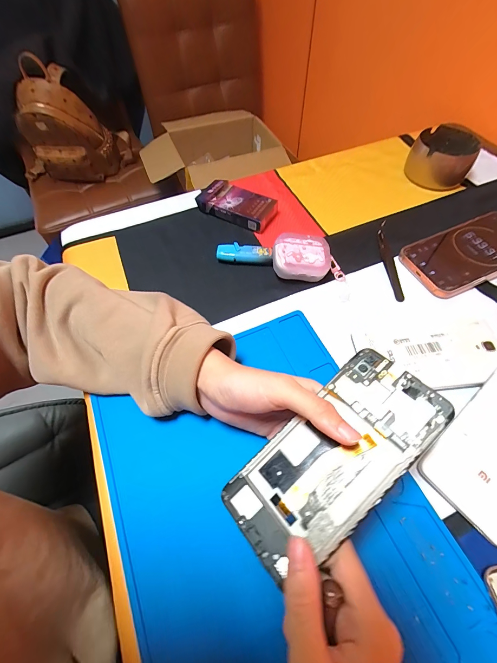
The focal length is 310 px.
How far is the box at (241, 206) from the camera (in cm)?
42.0
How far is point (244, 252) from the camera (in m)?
0.373
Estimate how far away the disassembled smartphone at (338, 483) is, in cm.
20.0
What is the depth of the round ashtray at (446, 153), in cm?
45.7
